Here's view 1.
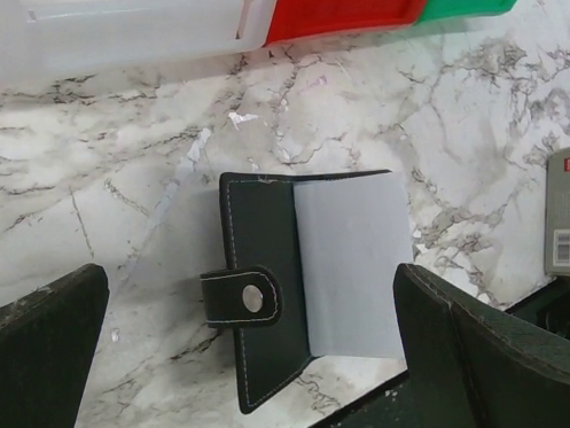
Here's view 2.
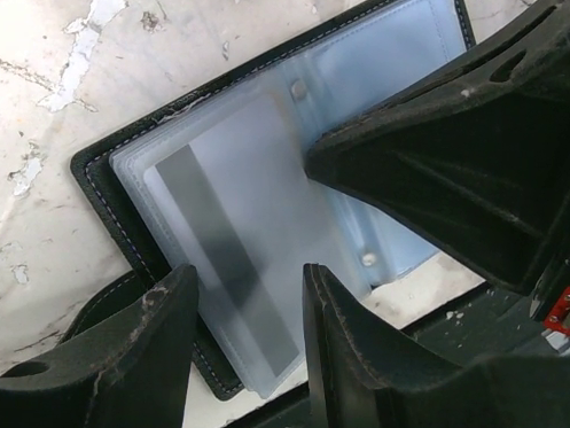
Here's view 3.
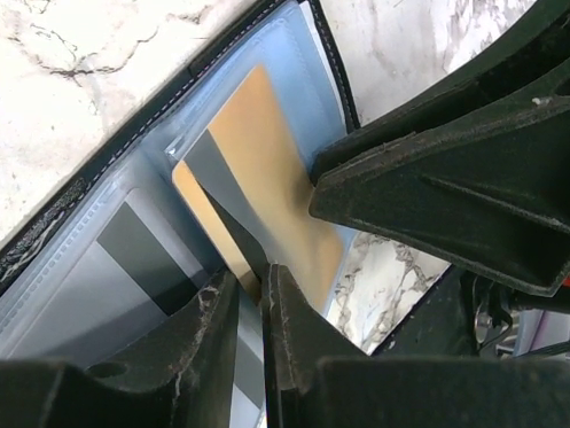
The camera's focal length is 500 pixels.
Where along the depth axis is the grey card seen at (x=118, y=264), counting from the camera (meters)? 0.127
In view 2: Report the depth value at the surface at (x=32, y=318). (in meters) 0.151
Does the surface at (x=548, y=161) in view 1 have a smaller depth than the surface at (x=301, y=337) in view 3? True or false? False
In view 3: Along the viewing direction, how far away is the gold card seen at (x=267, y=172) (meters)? 0.164
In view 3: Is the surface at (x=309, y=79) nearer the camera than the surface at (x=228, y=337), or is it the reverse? surface at (x=228, y=337)
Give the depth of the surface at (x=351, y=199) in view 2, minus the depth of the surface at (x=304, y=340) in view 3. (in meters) 0.100
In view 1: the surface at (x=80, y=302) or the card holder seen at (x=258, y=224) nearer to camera surface at (x=80, y=302)
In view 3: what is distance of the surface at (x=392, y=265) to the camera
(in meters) 0.251
